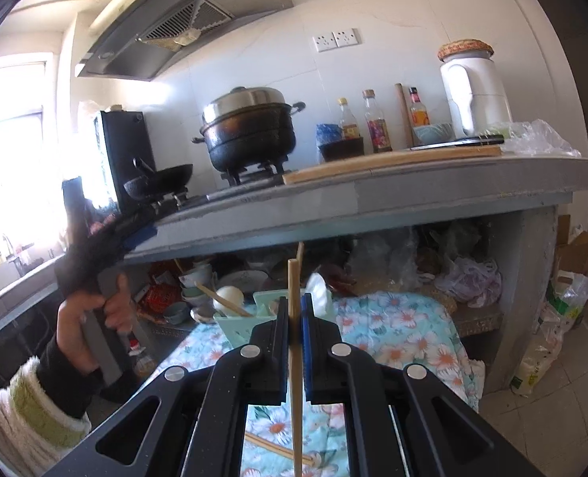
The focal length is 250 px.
Question: Looking at this photo, what's the depth of the point at (162, 72)? Use centimeters.
Answer: 96.9 centimeters

Question: How far away from the viewer does the point at (380, 112) sit? Use centimeters.
Answer: 68.0 centimeters

Question: Work out how far the point at (334, 157) is from the camera's viewpoint. Use centimeters.
Answer: 72.4 centimeters

Question: Depth of the point at (432, 152) from the viewer? Use centimeters.
Answer: 36.6 centimeters

